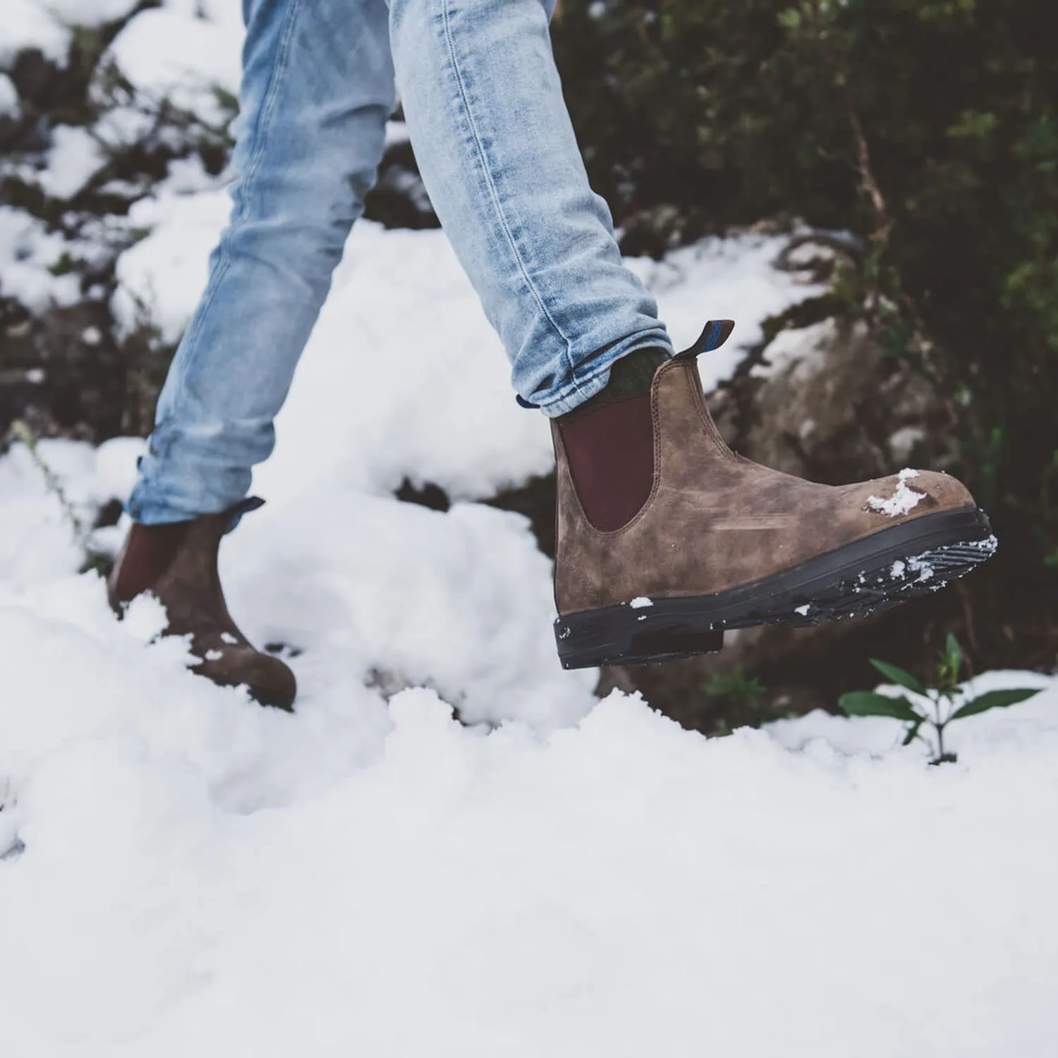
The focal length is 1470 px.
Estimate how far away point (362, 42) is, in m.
1.165
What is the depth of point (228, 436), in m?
1.190
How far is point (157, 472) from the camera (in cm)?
121.3
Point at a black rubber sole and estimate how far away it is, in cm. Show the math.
Location: (783, 592)
Opposite edges: (561, 653), (992, 539)
Apparent span = sqrt((992 - 561)^2 + (653 - 539)^2) = 446 px
Real span ≈ 29.0 cm
Depth = focal length * real span / apparent span = 1470 * 29.0 / 446 = 95.6 cm
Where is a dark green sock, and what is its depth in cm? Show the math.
Location: (626, 378)
Opposite edges: (560, 417), (664, 351)
Apparent span = sqrt((664 - 560)^2 + (417 - 351)^2) = 123 px
Real span ≈ 8.3 cm
Depth = focal length * real span / apparent span = 1470 * 8.3 / 123 = 99.2 cm
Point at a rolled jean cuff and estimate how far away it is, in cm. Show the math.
Location: (599, 374)
Opposite edges: (541, 410), (666, 330)
Apparent span = sqrt((666 - 541)^2 + (410 - 330)^2) = 148 px
Real span ≈ 9.9 cm
Depth = focal length * real span / apparent span = 1470 * 9.9 / 148 = 98.3 cm
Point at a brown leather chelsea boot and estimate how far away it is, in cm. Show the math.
Location: (727, 530)
Opposite edges: (558, 520), (994, 546)
Apparent span = sqrt((994 - 558)^2 + (546 - 520)^2) = 437 px
Real span ≈ 29.5 cm
Depth = focal length * real span / apparent span = 1470 * 29.5 / 437 = 99.2 cm
